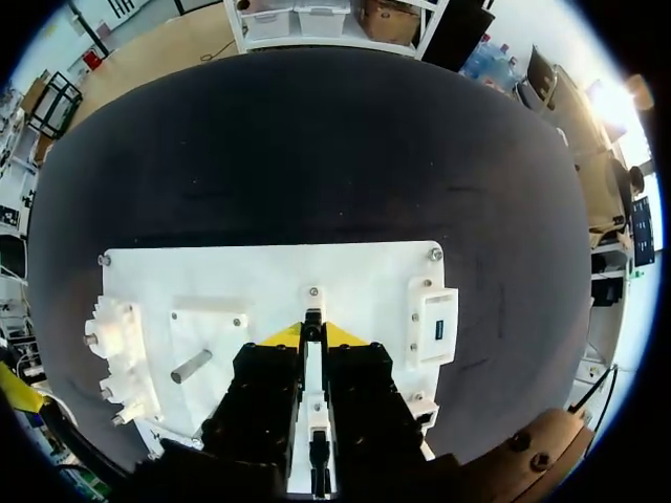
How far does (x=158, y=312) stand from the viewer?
13.0cm

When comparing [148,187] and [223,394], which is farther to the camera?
[148,187]

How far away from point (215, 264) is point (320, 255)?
71 millimetres

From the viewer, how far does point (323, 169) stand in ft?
0.500

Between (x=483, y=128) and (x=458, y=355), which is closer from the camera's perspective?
(x=458, y=355)

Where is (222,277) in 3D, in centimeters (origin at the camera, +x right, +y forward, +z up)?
(-6.7, 13.7, -2.1)

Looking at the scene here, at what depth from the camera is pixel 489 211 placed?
157mm

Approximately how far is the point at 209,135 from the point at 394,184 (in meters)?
0.156

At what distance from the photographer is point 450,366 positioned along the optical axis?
5.44 inches

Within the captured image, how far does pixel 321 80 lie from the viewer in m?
0.165

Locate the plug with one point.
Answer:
[311,318]

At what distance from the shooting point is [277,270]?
0.139 meters

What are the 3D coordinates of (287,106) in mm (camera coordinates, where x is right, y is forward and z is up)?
(-29, 159, 117)

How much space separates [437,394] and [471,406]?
56 millimetres

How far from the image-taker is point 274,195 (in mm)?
149

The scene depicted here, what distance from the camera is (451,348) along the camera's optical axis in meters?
0.115

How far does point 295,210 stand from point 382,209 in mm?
60

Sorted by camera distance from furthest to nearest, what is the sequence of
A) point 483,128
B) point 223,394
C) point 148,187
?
1. point 483,128
2. point 148,187
3. point 223,394
